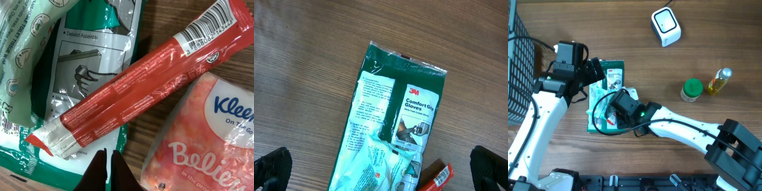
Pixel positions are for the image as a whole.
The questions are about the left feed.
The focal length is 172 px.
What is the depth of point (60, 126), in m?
0.111
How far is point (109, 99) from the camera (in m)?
0.103
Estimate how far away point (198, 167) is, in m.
0.086
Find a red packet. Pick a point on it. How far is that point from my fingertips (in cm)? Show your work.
Where the fingertips would meet: at (108, 158), depth: about 9.5 cm
Red packet: at (153, 79), depth: about 9.8 cm
Forward = object depth - fingertip depth = 9.8 - 9.5 = 0.3 cm
Right of the fingertips: about 2.6 cm
Down from the fingertips: about -4.4 cm
Total distance = sqrt(forward^2 + right^2 + down^2) = sqrt(0.3^2 + 2.6^2 + (-4.4)^2) = 5.1 cm
